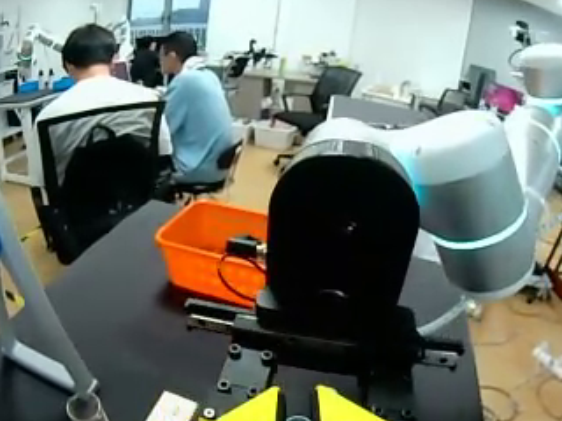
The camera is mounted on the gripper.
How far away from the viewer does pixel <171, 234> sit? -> Its depth is about 22.9 inches.
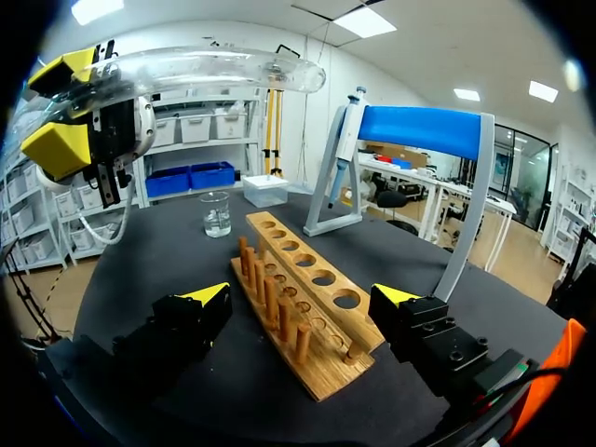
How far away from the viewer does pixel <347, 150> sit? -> Its depth is about 12.2 inches.
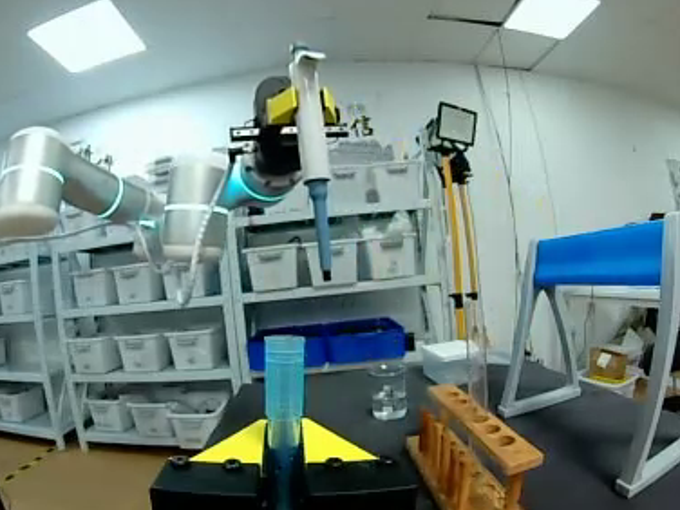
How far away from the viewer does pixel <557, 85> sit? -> Its depth is about 113.8 inches.
